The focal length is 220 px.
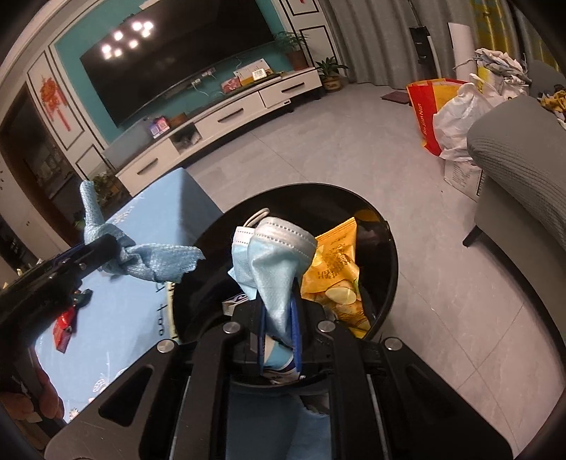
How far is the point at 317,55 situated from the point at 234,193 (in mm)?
1847

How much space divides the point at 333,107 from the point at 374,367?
1.90 metres

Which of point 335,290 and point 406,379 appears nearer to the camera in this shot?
point 406,379

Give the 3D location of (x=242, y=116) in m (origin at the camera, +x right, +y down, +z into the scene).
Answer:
(-0.320, -0.958, 1.653)

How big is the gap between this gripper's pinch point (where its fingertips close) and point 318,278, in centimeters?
11.1

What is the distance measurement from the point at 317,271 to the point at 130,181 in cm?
195.3

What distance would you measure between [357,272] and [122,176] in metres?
2.02

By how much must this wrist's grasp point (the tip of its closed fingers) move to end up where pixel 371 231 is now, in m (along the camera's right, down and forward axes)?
(0.085, -0.035, 0.064)

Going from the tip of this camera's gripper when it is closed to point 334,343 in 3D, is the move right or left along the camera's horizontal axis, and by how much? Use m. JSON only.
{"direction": "right", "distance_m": 0.018}

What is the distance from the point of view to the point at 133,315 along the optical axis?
8.56 inches

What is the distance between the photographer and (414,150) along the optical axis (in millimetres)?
877

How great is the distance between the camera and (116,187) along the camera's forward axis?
1604 millimetres

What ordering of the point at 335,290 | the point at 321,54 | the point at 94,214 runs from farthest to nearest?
the point at 321,54 > the point at 335,290 > the point at 94,214

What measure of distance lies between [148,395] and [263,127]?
1.92m

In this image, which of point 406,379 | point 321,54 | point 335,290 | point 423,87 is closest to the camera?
point 406,379

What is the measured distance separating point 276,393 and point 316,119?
168.6cm

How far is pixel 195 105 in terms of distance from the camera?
1.67 m

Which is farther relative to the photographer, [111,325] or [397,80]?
[397,80]

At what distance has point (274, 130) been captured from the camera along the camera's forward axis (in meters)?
1.60

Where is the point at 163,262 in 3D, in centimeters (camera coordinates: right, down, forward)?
(-8.5, 2.3, 14.2)

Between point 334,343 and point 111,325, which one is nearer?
point 334,343

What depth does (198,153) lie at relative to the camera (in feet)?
5.69

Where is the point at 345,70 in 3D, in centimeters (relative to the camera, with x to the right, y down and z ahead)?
(72.7, -179.7, 189.5)

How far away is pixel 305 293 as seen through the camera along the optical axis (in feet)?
0.73

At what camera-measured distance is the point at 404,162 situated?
848 millimetres

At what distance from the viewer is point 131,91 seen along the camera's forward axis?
129.4cm

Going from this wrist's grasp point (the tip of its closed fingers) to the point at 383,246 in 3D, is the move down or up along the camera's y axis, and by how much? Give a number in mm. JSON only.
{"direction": "up", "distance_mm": 23}
